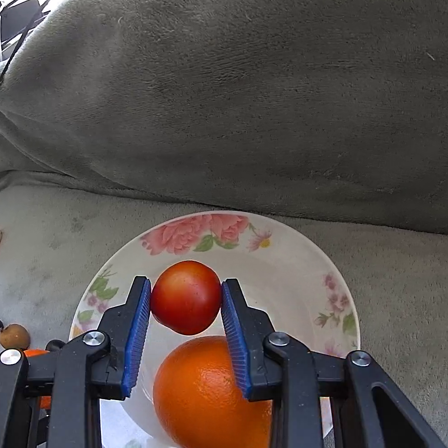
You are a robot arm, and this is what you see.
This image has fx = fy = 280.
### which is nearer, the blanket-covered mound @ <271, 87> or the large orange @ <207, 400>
That would be the large orange.

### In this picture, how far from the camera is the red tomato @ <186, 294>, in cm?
About 11.1 centimeters.

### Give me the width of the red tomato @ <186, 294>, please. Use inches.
I'd say 1.2 inches.

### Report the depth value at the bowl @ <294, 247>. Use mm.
164 millimeters from the camera.

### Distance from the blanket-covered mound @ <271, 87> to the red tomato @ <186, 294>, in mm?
Close to 111 millimeters.

